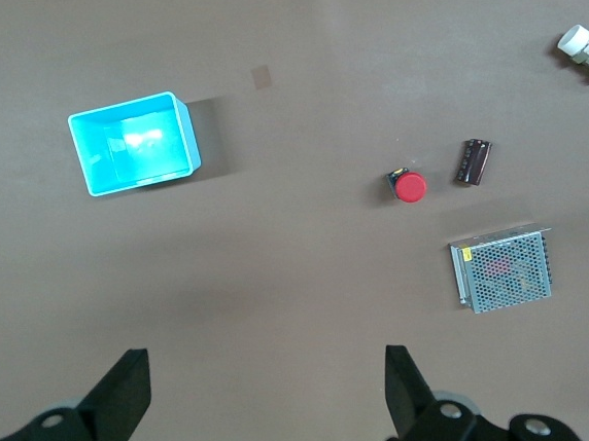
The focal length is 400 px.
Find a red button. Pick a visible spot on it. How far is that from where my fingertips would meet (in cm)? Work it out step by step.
Where the fingertips would meet: pixel (269, 356), depth: about 16.4 cm
Red button: pixel (411, 183), depth: about 50.1 cm
Forward = object depth - fingertip depth = 50.1 - 16.4 = 33.7 cm
Right of the fingertips: about 15.7 cm
Down from the fingertips: about -9.1 cm
Total distance = sqrt(forward^2 + right^2 + down^2) = sqrt(33.7^2 + 15.7^2 + (-9.1)^2) = 38.3 cm
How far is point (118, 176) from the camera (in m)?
0.586
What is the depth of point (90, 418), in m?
0.112
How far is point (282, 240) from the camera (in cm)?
59.3
